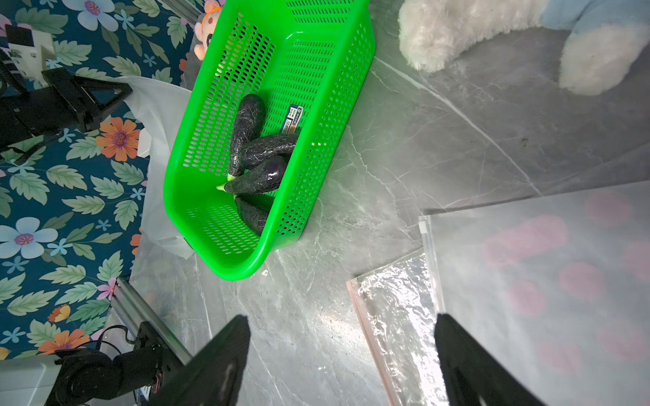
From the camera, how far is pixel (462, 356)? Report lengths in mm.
The depth is 75mm.
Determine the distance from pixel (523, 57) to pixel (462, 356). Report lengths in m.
roughly 0.272m
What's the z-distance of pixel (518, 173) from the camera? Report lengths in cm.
Pixel (518, 173) sits about 21.1cm away.
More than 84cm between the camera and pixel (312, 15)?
nope
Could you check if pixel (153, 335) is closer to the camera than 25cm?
nope
